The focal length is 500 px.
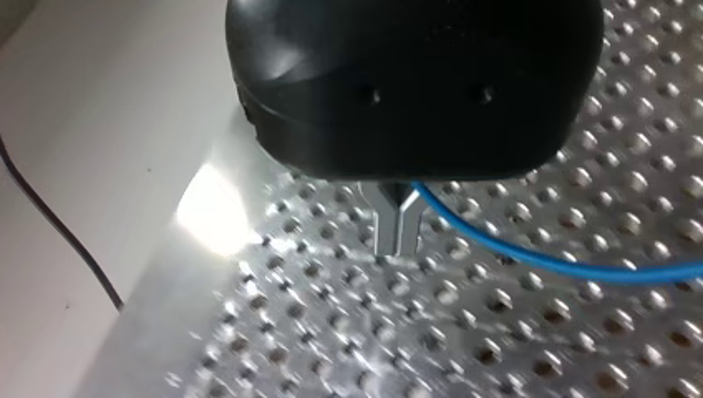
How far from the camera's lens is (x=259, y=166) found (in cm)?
26.9

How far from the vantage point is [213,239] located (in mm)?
250

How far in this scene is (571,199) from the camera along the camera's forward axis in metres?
0.203

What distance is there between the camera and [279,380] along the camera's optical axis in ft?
0.655

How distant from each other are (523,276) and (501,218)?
27 mm

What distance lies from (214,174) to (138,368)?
10.5 cm

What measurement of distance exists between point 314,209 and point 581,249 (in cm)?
11.8

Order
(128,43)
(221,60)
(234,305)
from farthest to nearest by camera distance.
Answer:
(128,43) > (221,60) > (234,305)

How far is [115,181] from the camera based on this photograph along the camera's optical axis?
1.407 m

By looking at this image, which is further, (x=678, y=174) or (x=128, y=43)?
(x=128, y=43)

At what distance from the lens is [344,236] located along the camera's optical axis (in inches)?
8.98

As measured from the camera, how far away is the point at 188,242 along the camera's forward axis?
0.255 meters

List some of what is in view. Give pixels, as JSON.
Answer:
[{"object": "blue cable", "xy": [538, 264]}]

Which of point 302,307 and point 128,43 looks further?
point 128,43

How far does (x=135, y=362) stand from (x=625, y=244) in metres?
0.209

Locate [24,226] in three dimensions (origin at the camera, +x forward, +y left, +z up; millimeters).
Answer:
(1404, 921, -44)

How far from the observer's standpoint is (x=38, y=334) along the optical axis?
3.872 feet

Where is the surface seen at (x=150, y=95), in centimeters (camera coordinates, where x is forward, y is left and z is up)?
(159.3, 64.8, 36.2)
